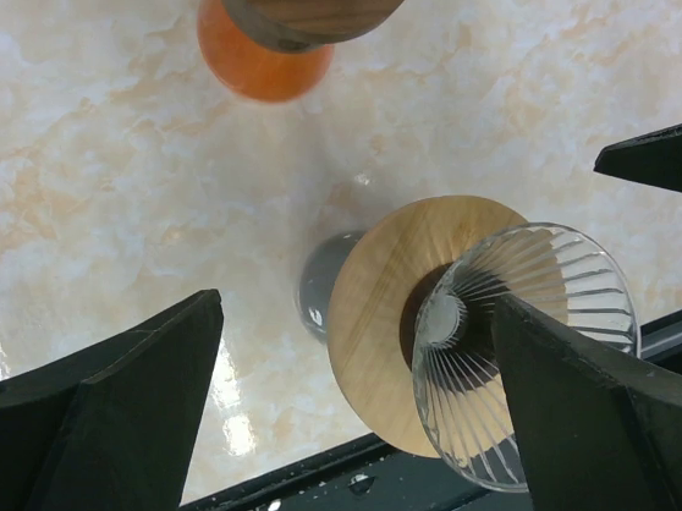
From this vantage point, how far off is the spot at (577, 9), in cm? approximately 39.3 cm
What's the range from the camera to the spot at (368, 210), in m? approximately 0.351 m
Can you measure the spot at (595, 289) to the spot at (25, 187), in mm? approximately 314 mm
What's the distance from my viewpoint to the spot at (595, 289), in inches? approximately 7.6 in
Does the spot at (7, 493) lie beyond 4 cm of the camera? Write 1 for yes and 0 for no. 1
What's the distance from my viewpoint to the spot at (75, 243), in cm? approximately 29.7 cm
